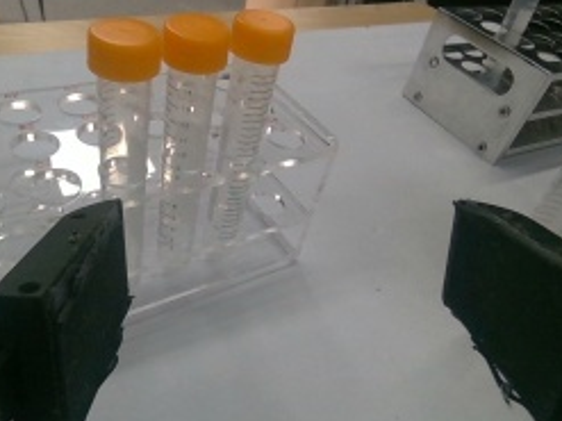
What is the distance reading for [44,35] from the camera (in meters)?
0.423

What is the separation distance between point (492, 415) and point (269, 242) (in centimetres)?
12.6

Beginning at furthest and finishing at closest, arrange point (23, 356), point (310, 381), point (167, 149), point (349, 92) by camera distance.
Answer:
point (349, 92)
point (310, 381)
point (167, 149)
point (23, 356)

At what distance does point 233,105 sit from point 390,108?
9.96 inches

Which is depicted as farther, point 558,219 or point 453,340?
point 453,340

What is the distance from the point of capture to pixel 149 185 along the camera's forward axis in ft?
0.570

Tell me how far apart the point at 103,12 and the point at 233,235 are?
2156 millimetres

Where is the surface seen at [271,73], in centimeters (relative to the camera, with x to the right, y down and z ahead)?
(-0.4, -4.7, 17.0)

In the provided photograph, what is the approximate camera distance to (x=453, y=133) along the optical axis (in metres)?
0.391

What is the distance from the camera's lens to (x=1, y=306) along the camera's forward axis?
0.063m

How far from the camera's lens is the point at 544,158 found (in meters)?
0.396

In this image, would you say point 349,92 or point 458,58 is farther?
point 349,92

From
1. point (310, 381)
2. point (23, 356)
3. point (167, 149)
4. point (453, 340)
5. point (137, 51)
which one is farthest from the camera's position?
point (453, 340)

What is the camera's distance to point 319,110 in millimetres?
379

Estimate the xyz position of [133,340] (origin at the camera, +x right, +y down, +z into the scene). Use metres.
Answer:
(-0.062, 0.054, 0.200)

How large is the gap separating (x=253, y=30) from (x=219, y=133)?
44mm

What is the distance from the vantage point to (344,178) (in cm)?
32.0

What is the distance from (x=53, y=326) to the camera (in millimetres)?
65

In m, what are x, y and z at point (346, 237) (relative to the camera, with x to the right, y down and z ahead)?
(0.036, 0.015, 0.278)

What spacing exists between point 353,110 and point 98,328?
33.8cm

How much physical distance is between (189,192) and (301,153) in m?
0.052

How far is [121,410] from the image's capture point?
177mm

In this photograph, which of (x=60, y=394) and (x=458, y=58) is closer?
(x=60, y=394)
